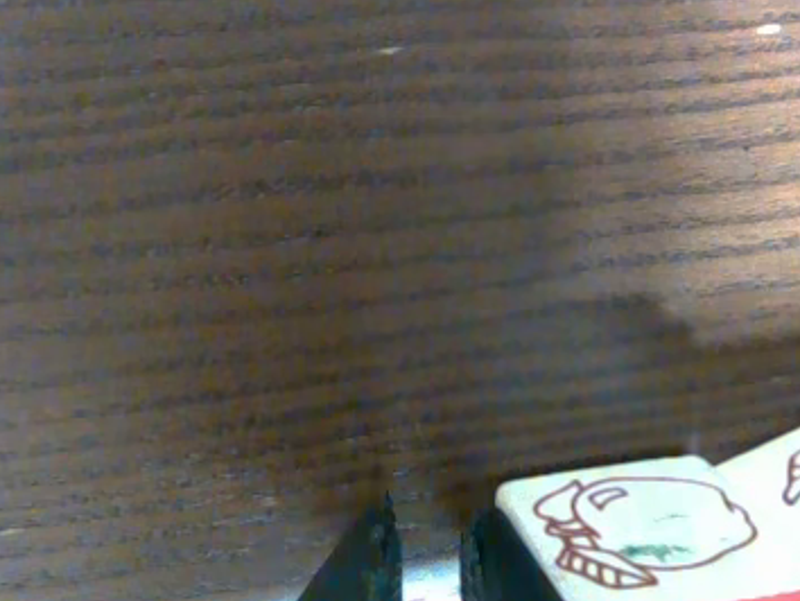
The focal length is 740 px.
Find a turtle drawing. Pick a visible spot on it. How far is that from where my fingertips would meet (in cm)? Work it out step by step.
Where the fingertips would meet: pixel (425, 544), depth ≈ 9.5 cm
Turtle drawing: pixel (638, 527), depth ≈ 8.4 cm
Ahead = object depth - fingertip depth = 8.4 - 9.5 = -1.1 cm
Right of the fingertips ≈ 2.5 cm
Down from the fingertips ≈ -0.6 cm
Distance = sqrt(ahead^2 + right^2 + down^2) = sqrt((-1.1)^2 + 2.5^2 + (-0.6)^2) = 2.8 cm
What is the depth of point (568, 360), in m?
0.099
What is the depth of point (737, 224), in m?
0.100
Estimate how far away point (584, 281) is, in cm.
9.7
